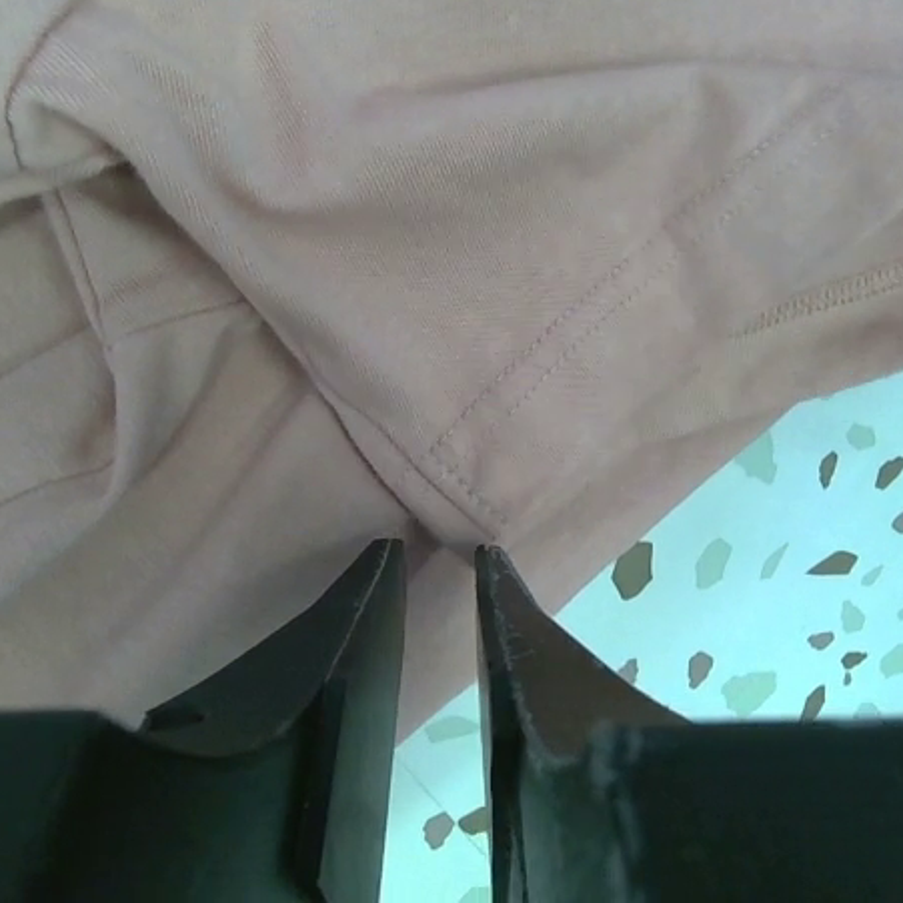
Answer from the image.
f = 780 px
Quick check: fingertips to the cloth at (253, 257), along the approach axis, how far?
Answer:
1.7 centimeters.
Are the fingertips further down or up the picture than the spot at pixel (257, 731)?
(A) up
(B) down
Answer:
A
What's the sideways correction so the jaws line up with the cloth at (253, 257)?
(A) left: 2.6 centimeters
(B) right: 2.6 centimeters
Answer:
A
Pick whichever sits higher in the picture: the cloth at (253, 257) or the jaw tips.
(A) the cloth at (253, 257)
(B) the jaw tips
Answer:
A
